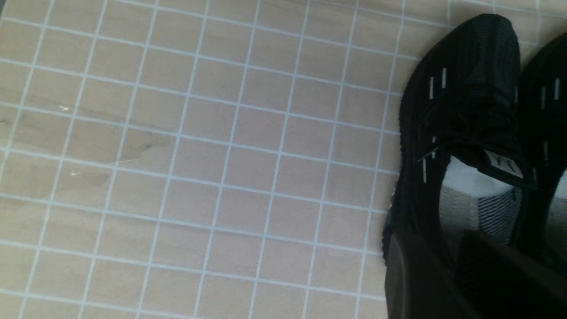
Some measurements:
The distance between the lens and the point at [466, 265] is 0.108 m.
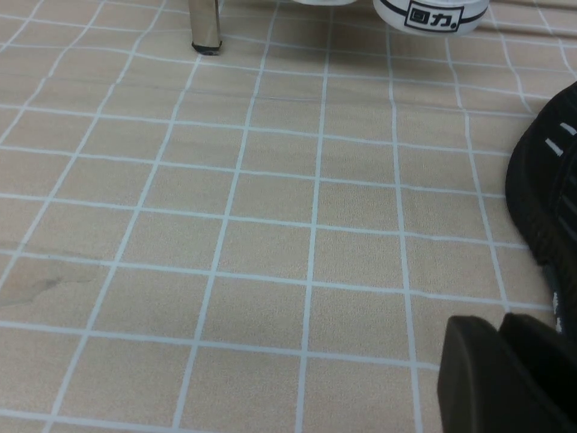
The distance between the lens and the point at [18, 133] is 0.349 m.
